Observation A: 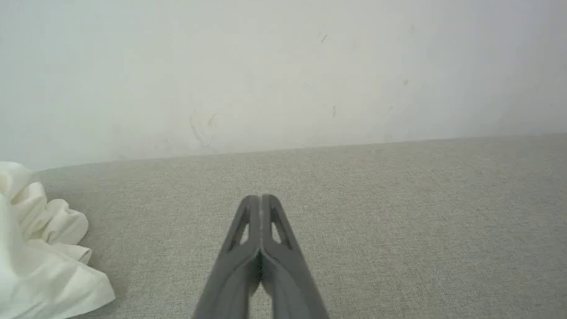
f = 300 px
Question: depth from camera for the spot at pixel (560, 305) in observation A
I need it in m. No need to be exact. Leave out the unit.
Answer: 0.22

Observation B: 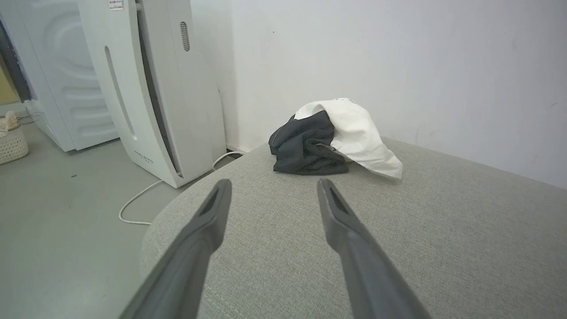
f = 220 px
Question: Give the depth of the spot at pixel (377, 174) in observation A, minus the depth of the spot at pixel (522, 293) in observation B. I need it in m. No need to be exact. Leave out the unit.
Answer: 0.18

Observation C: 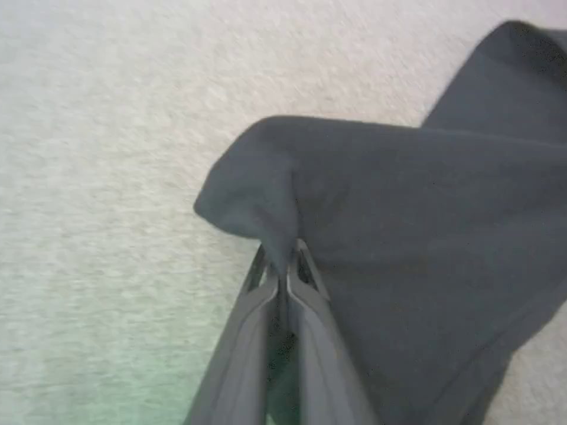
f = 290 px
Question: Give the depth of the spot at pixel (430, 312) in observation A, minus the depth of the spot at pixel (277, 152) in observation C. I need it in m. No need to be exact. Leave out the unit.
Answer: 0.09

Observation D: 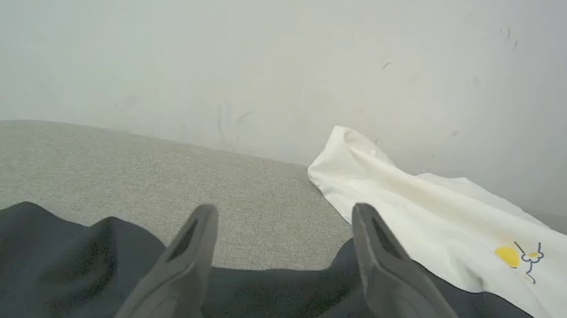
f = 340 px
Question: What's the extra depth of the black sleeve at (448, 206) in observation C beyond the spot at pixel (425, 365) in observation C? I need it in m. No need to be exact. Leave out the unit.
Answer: 0.03

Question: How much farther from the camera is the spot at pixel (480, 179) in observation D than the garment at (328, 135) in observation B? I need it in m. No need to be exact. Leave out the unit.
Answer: 0.26

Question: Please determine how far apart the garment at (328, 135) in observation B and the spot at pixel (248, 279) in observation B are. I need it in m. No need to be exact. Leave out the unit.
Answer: 0.24

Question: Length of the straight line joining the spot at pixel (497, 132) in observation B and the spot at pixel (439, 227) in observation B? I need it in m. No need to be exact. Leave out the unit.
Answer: 0.47

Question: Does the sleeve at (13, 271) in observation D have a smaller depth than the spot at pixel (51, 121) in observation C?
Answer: no

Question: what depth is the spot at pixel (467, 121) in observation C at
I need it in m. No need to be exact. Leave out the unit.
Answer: 0.15

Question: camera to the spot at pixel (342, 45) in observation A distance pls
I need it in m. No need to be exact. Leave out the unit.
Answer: 0.52

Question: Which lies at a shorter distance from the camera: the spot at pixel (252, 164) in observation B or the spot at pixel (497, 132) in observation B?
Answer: spot at pixel (252, 164) in observation B

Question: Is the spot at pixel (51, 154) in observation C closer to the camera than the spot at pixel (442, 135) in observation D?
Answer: yes

